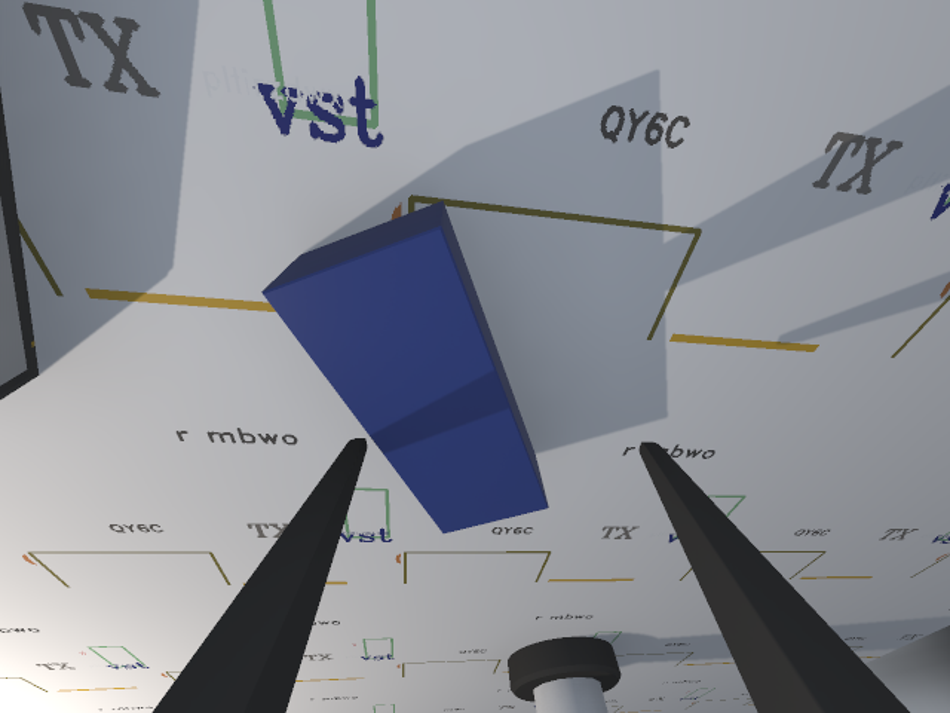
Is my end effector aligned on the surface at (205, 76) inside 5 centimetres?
no

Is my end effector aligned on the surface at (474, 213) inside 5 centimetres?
no

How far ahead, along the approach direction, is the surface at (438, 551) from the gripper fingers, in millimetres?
28 millimetres

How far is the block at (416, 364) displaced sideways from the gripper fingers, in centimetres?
2.4 centimetres to the left

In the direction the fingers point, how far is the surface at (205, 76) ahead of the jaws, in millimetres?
12 millimetres

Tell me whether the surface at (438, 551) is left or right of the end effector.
left

